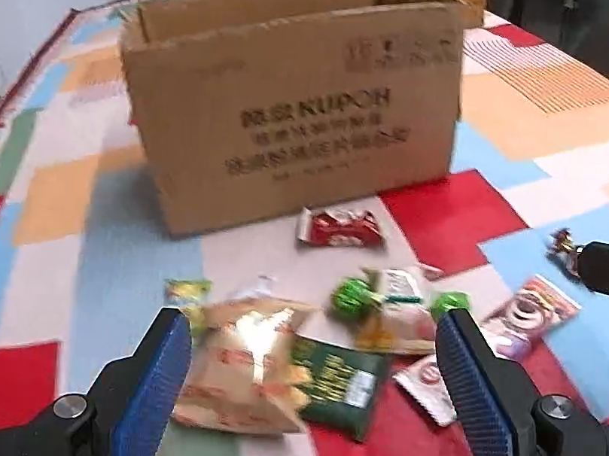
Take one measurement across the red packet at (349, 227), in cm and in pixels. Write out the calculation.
True size ≈ 5.6 cm
Endpoints: (299, 227), (380, 228)
Apparent size = √((380 - 299)² + (228 - 227)²) = 81 px
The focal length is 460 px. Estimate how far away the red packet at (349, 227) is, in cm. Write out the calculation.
Distance = focal length · true size / apparent size = 460 · 5.6 / 81 = 31.8 cm
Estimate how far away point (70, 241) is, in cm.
33.9
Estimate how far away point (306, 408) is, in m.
0.22
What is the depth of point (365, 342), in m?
0.25
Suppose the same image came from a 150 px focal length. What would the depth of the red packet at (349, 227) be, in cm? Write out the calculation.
Distance = focal length · true size / apparent size = 150 · 5.6 / 81 = 10.4 cm
